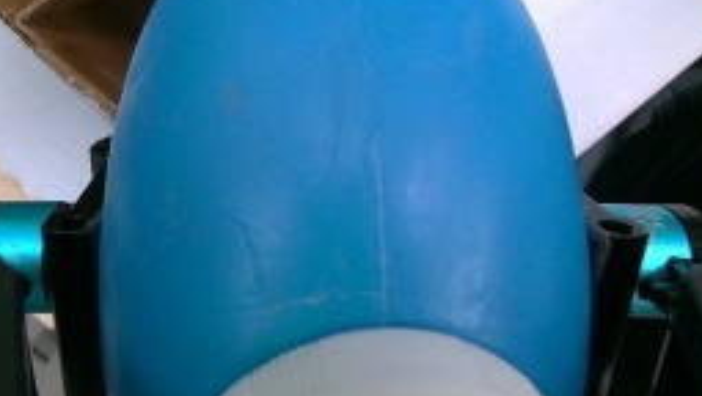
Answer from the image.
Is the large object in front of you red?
No, it is blue.
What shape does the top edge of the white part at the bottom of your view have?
A curved arch
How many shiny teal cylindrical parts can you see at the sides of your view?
There are two, one on each side.
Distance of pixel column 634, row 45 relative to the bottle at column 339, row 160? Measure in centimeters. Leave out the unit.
40.6
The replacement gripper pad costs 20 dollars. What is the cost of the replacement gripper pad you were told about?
The replacement gripper pad costs 20 dollars.
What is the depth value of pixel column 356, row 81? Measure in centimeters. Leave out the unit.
7.3
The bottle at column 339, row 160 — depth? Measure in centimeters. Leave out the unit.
7.0
